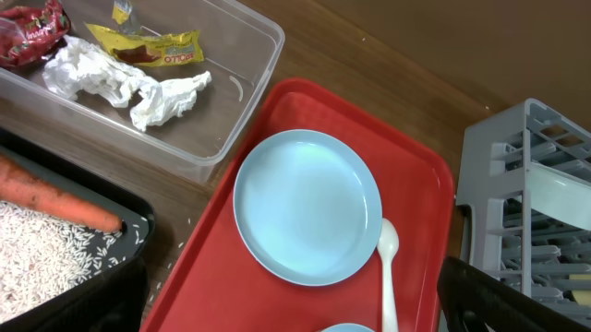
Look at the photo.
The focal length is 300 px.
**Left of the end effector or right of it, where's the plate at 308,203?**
Right

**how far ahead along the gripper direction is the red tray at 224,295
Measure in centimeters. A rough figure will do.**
15 centimeters

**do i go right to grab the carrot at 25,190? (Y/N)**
N

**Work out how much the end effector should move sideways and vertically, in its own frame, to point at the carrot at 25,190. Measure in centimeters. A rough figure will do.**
Left 24 centimeters, then down 6 centimeters

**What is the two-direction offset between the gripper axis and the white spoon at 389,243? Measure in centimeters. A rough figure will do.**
Right 12 centimeters, then down 18 centimeters

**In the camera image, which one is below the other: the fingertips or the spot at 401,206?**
The fingertips

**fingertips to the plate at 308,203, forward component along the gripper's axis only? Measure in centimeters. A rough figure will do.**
24 centimeters

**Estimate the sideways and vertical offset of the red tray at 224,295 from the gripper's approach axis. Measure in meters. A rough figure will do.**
Left 0.07 meters, then down 0.18 meters

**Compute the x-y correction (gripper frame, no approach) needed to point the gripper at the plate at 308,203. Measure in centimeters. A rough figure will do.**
Right 2 centimeters, then down 13 centimeters

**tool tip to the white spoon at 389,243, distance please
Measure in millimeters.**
311 millimeters

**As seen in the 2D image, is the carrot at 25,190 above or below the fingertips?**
Above

